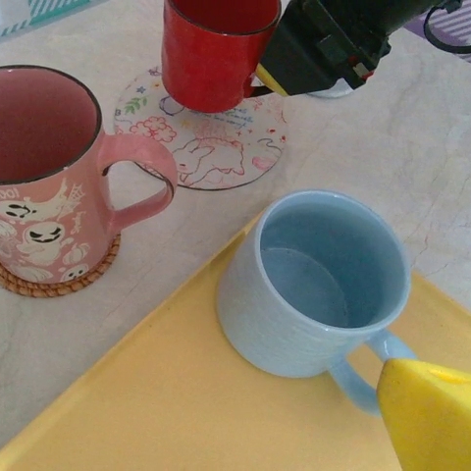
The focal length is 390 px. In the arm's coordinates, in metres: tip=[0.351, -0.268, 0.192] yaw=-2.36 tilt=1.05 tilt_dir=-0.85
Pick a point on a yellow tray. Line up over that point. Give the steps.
Yellow tray: pixel (171, 401)
Spot straight below the gripper: (156, 451)
Error right in the picture ≈ 0.009 m
Error up in the picture ≈ 0.028 m
Picture right, in the arm's axes = (cos(yaw), sin(yaw)) = (cos(-2.36), sin(-2.36)) = (-0.710, -0.704)
Picture up, in the arm's axes = (-sin(yaw), cos(yaw)) = (0.704, -0.710)
Move = error right · picture right + error up · picture up = 0.009 · (-0.710, -0.704) + 0.028 · (0.704, -0.710) = (0.013, -0.026) m
Target = tip + move = (0.351, -0.268) + (0.013, -0.026) = (0.364, -0.294) m
Length of the move = √(0.013² + (-0.026)²) = 0.029 m
Lined up already (within 0.02 m)? 0.029 ≥ 0.02, so no
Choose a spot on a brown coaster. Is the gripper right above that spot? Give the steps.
Brown coaster: pixel (3, 277)
Spot straight below the gripper: (156, 451)
Error right in the picture ≈ -0.114 m
Error up in the picture ≈ 0.109 m
Picture right, in the arm's axes = (cos(yaw), sin(yaw)) = (cos(-2.36), sin(-2.36)) = (-0.710, -0.704)
Picture up, in the arm's axes = (-sin(yaw), cos(yaw)) = (0.704, -0.710)
Move = error right · picture right + error up · picture up = -0.114 · (-0.710, -0.704) + 0.109 · (0.704, -0.710) = (0.158, 0.003) m
Target = tip + move = (0.351, -0.268) + (0.158, 0.003) = (0.509, -0.265) m
Length of the move = √(0.158² + 0.003²) = 0.158 m
Lined up (within 0.02 m)? 0.158 ≥ 0.02, so no
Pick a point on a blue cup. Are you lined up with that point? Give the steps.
Blue cup: pixel (315, 285)
Spot straight below the gripper: (156, 451)
Error right in the picture ≈ 0.117 m
Error up in the picture ≈ 0.109 m
Picture right, in the arm's axes = (cos(yaw), sin(yaw)) = (cos(-2.36), sin(-2.36)) = (-0.710, -0.704)
Picture up, in the arm's axes = (-sin(yaw), cos(yaw)) = (0.704, -0.710)
Move = error right · picture right + error up · picture up = 0.117 · (-0.710, -0.704) + 0.109 · (0.704, -0.710) = (-0.006, -0.160) m
Target = tip + move = (0.351, -0.268) + (-0.006, -0.160) = (0.345, -0.428) m
Length of the move = √((-0.006)² + (-0.160)²) = 0.160 m
Lined up (within 0.02 m)? 0.160 ≥ 0.02, so no
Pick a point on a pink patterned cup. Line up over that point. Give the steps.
Pink patterned cup: pixel (16, 139)
Spot straight below the gripper: (156, 451)
Error right in the picture ≈ -0.097 m
Error up in the picture ≈ 0.164 m
Picture right, in the arm's axes = (cos(yaw), sin(yaw)) = (cos(-2.36), sin(-2.36)) = (-0.710, -0.704)
Picture up, in the arm's axes = (-sin(yaw), cos(yaw)) = (0.704, -0.710)
Move = error right · picture right + error up · picture up = -0.097 · (-0.710, -0.704) + 0.164 · (0.704, -0.710) = (0.184, -0.048) m
Target = tip + move = (0.351, -0.268) + (0.184, -0.048) = (0.535, -0.316) m
Length of the move = √(0.184² + (-0.048)²) = 0.190 m
Lined up already (within 0.02 m)? 0.190 ≥ 0.02, so no
